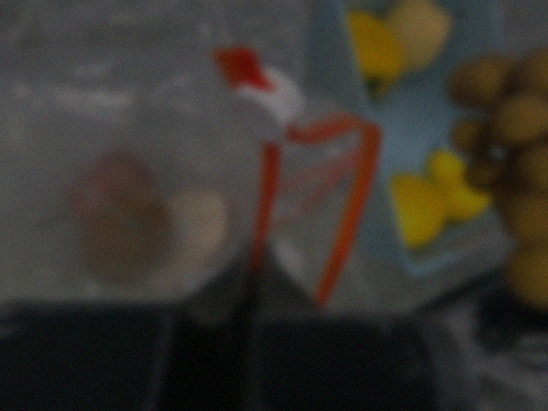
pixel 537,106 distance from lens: 13.7 centimeters
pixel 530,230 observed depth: 14.5 centimeters
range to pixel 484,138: 16.9 centimeters
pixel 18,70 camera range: 27.6 centimeters
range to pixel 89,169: 28.8 centimeters
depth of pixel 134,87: 30.8 centimeters
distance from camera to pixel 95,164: 28.9 centimeters
